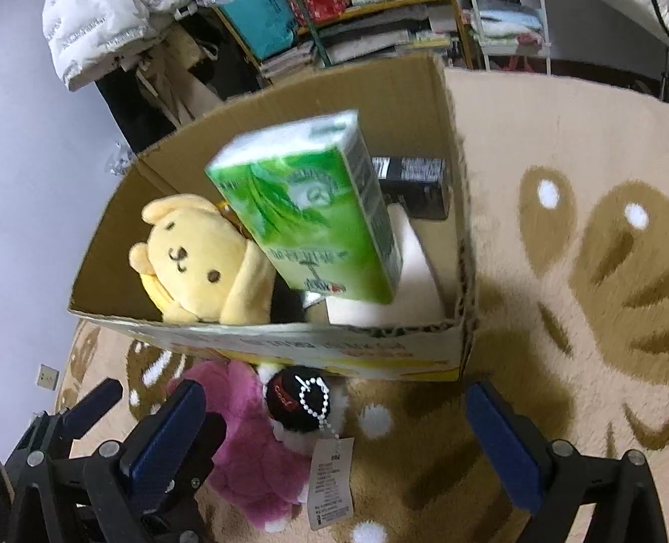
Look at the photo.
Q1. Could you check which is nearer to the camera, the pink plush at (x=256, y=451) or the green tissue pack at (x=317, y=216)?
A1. the green tissue pack

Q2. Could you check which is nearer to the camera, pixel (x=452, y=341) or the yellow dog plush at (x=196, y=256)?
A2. pixel (x=452, y=341)

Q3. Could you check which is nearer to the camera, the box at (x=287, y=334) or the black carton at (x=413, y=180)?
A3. the box

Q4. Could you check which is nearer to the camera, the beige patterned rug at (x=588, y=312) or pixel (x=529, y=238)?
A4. the beige patterned rug at (x=588, y=312)

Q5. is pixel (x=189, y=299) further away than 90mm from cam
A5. yes

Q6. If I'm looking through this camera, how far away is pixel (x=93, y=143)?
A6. 0.866m

